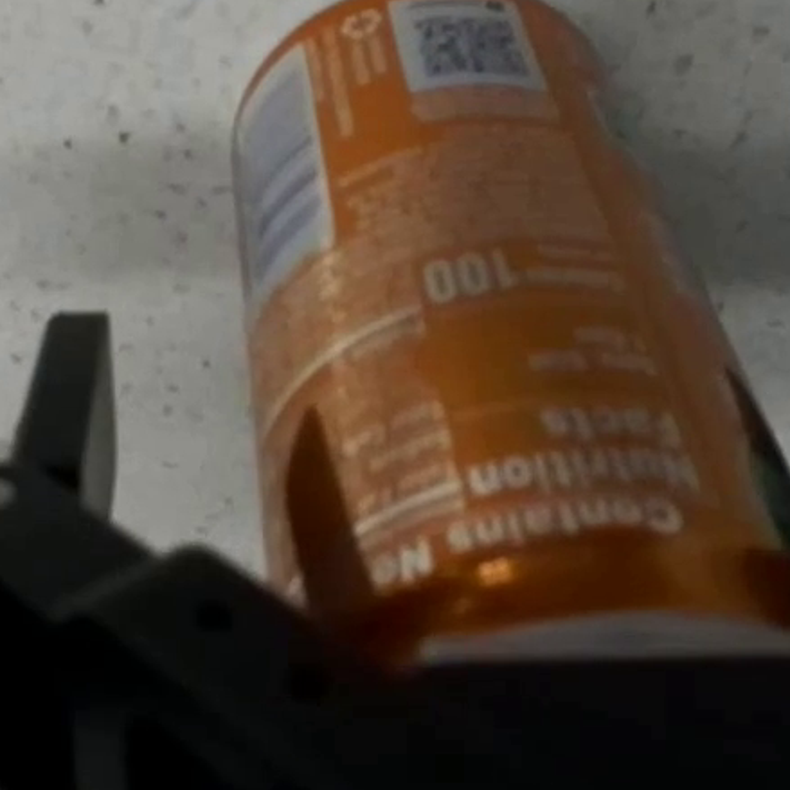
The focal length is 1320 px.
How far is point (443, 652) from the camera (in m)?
0.12
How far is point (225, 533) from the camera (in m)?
0.26
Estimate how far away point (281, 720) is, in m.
0.08
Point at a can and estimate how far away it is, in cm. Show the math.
Location: (475, 278)
Endpoints: (247, 349), (711, 309)
Apparent size = sqrt((711 - 247)^2 + (349 - 309)^2) = 466 px
Actual size ≈ 5.3 cm
Distance from the camera = focal length * actual size / apparent size = 1320 * 5.3 / 466 = 15.0 cm
